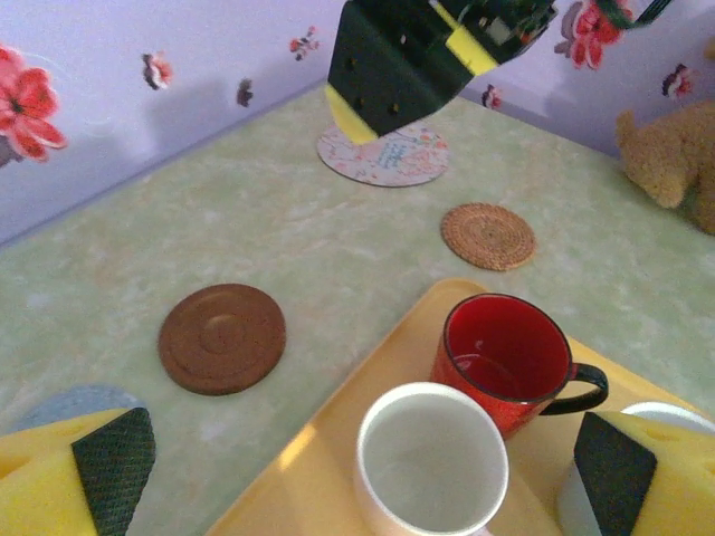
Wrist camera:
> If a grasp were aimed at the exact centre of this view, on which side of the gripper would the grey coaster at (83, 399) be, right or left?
left
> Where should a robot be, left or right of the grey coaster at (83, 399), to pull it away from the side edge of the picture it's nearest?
right
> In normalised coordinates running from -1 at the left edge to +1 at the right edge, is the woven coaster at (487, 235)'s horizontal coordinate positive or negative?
positive
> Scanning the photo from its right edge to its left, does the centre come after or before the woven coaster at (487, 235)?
after
